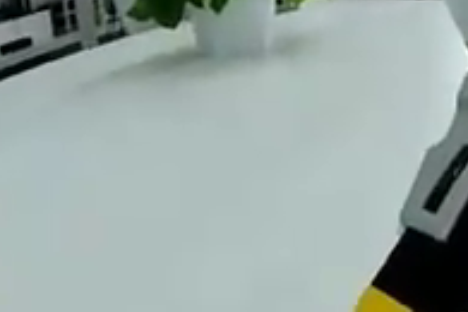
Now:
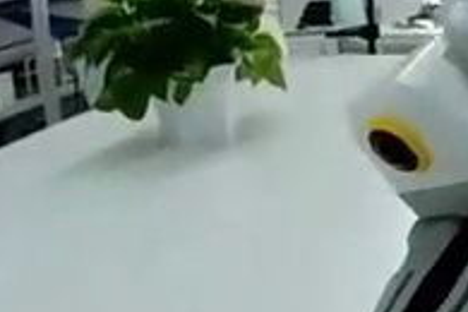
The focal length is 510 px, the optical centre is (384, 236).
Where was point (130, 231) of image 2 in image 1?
[151, 122]
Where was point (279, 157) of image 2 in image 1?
[319, 65]
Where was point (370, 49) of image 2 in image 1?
out of view
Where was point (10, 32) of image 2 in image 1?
out of view
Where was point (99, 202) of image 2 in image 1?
[123, 101]
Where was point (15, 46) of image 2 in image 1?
out of view
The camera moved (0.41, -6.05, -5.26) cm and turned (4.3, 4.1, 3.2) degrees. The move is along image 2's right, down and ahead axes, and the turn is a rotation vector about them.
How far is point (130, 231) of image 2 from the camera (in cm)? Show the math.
Same point in image 1: (151, 122)
Lens distortion: too large to triangulate
Estimated depth ≈ 50.4 cm
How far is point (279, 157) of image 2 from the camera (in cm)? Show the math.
Same point in image 1: (319, 65)
Lens distortion: too large to triangulate
Estimated depth ≈ 71.4 cm
